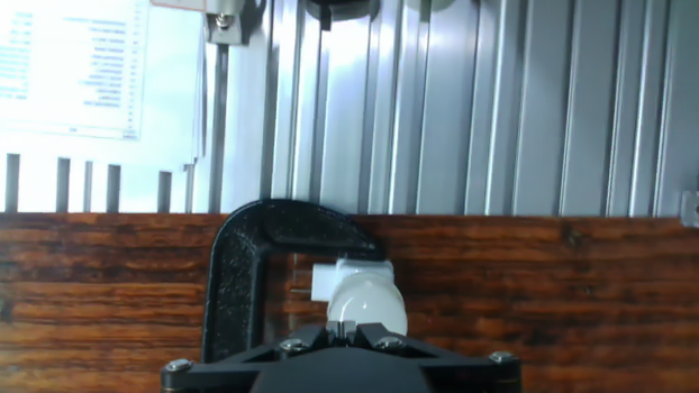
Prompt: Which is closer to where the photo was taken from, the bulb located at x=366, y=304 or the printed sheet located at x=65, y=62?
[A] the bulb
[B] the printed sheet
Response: [A]

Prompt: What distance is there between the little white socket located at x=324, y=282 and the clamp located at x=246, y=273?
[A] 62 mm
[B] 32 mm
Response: [A]

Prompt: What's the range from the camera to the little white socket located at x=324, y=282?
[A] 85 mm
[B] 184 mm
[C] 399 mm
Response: [C]

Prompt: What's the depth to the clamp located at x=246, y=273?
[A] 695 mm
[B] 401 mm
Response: [B]

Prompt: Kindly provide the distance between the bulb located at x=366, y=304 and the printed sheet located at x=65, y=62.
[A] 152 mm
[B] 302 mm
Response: [B]

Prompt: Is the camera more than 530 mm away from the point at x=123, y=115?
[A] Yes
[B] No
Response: [B]

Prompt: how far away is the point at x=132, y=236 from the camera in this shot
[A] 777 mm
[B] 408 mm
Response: [B]

